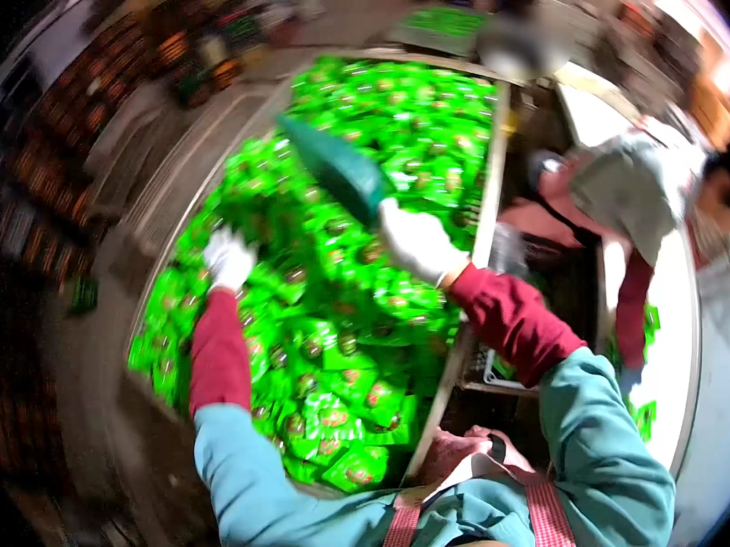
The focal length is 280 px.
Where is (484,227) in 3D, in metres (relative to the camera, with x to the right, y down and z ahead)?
(0.216, -0.083, 0.469)

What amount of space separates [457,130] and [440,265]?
41.6 centimetres

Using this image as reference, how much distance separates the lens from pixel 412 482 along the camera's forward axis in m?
0.366

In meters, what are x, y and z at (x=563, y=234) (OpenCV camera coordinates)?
(0.564, -0.106, 0.643)

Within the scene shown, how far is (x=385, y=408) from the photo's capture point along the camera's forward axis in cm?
41.7

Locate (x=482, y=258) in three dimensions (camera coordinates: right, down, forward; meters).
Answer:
(0.200, -0.025, 0.449)

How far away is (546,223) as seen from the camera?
2.198 feet

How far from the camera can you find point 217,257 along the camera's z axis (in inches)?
19.67

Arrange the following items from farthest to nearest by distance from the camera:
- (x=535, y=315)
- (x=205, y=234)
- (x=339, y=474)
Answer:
(x=205, y=234), (x=339, y=474), (x=535, y=315)

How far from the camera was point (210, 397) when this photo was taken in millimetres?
309

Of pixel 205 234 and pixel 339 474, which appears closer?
pixel 339 474

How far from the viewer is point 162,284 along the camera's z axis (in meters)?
0.541

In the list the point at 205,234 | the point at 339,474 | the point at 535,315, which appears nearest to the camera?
the point at 535,315

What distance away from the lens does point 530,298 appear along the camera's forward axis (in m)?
0.298

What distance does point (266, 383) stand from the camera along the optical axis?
1.483 feet

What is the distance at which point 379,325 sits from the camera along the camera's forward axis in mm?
464

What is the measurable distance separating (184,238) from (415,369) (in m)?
0.586

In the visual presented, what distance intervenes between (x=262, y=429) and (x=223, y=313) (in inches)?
8.78

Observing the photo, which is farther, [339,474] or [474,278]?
[339,474]

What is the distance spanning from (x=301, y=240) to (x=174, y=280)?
0.322 metres

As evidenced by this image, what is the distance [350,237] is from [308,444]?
41.7cm

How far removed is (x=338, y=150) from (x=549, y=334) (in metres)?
0.623

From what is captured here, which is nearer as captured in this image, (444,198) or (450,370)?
(450,370)
